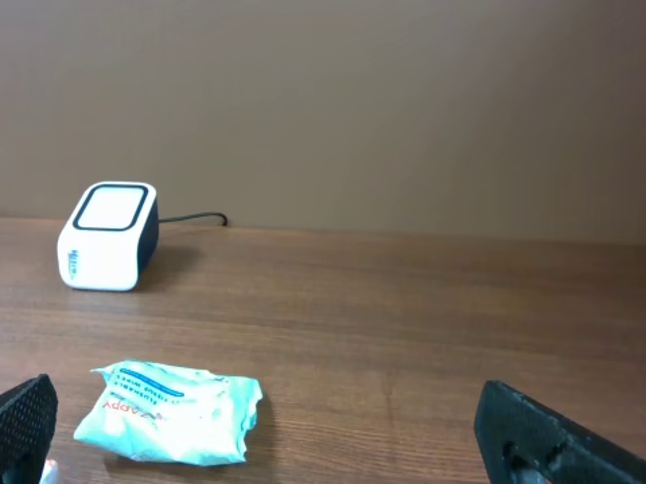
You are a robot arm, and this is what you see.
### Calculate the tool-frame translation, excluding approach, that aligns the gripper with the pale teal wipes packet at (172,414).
6.3 centimeters left, 15.3 centimeters down

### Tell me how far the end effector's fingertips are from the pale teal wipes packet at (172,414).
about 21.7 centimeters

